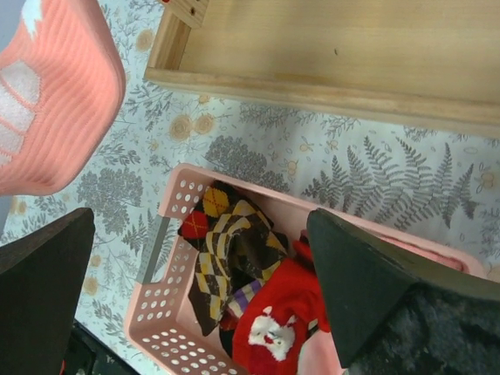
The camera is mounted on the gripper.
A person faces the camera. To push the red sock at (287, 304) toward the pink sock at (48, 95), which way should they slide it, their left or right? right
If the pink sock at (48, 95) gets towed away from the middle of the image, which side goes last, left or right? right
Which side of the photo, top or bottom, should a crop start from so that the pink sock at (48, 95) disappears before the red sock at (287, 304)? top
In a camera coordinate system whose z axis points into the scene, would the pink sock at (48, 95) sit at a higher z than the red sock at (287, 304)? no
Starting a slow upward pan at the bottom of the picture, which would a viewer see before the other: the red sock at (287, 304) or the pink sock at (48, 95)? the red sock
